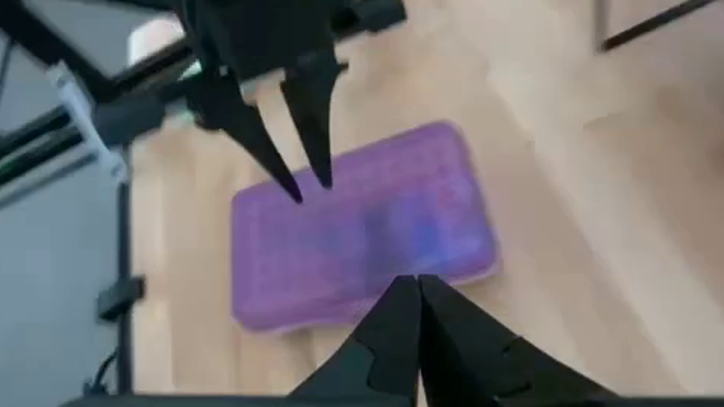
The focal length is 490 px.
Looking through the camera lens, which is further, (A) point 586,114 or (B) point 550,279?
(A) point 586,114

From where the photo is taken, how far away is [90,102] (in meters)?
0.59

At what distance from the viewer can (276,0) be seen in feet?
0.77

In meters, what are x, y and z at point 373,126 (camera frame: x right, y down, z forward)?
(0.011, -0.077, 0.493)

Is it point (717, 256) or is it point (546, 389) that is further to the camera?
point (717, 256)

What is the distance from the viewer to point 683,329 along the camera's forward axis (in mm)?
317

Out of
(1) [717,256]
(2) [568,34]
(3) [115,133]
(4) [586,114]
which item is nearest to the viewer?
(3) [115,133]

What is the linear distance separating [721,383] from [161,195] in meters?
0.53

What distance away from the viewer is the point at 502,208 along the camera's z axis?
40.3 centimetres

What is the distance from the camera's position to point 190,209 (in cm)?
53.1

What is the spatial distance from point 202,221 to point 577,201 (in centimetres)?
36.3

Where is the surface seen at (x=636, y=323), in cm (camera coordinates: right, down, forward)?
(18.7, 8.2, 32.9)

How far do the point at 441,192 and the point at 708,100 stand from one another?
22.8 cm

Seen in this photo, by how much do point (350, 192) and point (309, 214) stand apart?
0.04 m

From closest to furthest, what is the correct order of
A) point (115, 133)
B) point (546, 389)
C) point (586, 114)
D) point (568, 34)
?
1. point (546, 389)
2. point (115, 133)
3. point (586, 114)
4. point (568, 34)

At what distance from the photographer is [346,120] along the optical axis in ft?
1.67

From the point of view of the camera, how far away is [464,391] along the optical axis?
0.07 meters

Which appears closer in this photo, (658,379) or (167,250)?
(658,379)

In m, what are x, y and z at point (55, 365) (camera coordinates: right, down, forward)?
(-0.995, 0.526, 1.577)

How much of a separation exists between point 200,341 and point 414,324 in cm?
41.5

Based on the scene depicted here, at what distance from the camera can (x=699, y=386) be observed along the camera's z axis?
30.0 cm

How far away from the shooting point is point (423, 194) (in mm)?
364

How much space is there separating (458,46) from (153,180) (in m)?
0.38
